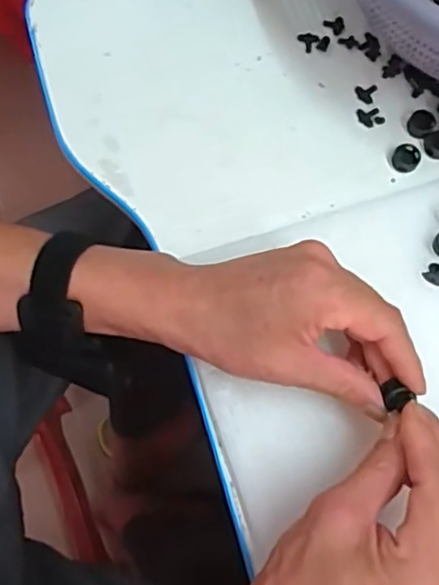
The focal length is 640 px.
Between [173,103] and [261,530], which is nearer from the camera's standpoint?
[261,530]

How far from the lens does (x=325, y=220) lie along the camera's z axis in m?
0.396

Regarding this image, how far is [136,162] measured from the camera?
416mm

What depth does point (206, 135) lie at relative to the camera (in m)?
0.420

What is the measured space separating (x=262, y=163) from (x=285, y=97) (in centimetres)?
5.4

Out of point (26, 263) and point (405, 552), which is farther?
point (26, 263)

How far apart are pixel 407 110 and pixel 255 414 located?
22.2cm

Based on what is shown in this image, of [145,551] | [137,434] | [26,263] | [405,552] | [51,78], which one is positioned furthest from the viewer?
[137,434]

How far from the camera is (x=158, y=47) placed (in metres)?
0.431

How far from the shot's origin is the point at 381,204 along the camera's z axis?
0.398 meters

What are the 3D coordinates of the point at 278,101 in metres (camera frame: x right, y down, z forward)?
(0.040, -0.129, 0.426)

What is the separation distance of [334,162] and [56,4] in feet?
0.733

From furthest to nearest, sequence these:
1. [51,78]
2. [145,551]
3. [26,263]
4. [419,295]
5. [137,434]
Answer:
[137,434], [145,551], [51,78], [419,295], [26,263]

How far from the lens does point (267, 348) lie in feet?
1.057

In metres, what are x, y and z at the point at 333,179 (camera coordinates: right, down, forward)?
(0.073, -0.073, 0.406)

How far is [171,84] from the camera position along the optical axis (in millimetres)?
429

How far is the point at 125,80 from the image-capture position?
1.405 ft

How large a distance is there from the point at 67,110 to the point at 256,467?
0.839 ft

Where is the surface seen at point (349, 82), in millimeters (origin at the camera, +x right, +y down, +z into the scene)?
(88, -143, 424)

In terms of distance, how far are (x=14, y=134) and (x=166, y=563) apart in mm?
816

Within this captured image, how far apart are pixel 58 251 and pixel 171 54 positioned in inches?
6.73

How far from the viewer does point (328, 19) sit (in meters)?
0.434

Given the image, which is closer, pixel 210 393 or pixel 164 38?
pixel 210 393
